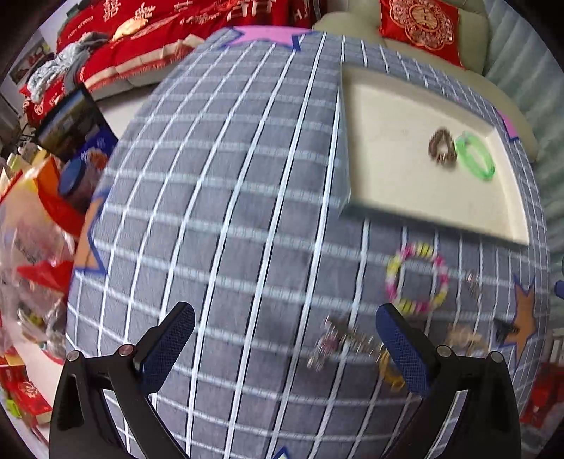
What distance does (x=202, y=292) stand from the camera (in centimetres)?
16.6

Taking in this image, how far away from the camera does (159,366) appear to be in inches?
2.58

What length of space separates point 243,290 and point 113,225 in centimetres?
15.9

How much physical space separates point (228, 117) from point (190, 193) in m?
0.101

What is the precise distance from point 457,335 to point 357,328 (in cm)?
11.9

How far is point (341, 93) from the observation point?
20.8cm

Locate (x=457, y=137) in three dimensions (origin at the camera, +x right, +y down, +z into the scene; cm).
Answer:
(24.5, -14.7, 21.0)

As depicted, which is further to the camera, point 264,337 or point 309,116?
point 309,116

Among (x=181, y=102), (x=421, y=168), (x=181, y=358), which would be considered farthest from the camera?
(x=181, y=102)

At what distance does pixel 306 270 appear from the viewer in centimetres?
17.1

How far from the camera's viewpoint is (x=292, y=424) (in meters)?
0.138

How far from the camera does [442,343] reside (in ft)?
0.500

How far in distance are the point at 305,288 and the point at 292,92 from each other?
22.7 cm

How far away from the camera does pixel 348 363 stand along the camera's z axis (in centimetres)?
15.2

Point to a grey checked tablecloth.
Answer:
(228, 212)

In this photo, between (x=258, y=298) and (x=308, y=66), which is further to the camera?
(x=308, y=66)

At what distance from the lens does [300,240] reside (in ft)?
0.579

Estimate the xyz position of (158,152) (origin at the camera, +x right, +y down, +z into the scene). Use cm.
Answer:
(-14.1, -9.9, 20.0)
